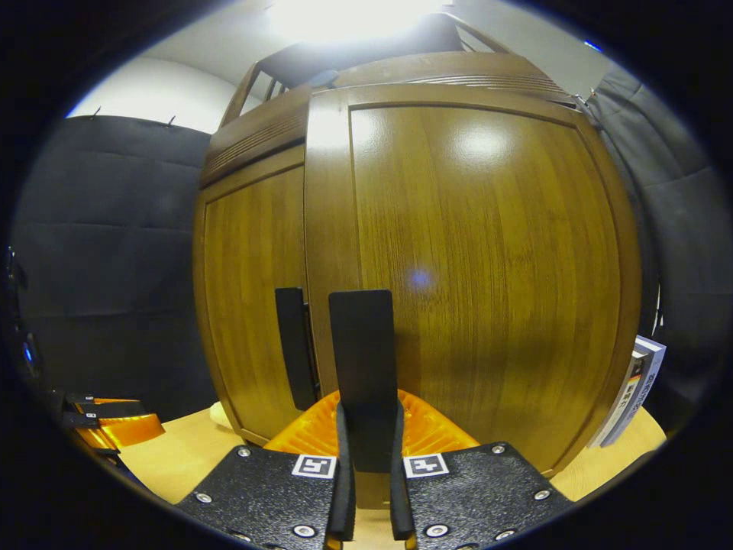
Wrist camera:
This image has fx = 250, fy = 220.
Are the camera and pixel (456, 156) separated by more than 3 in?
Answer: yes
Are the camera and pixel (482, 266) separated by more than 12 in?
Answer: no
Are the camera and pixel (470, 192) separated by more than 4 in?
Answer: yes
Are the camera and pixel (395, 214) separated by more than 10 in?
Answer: no
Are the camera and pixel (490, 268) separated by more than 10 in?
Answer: no
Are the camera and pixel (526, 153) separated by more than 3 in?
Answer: yes
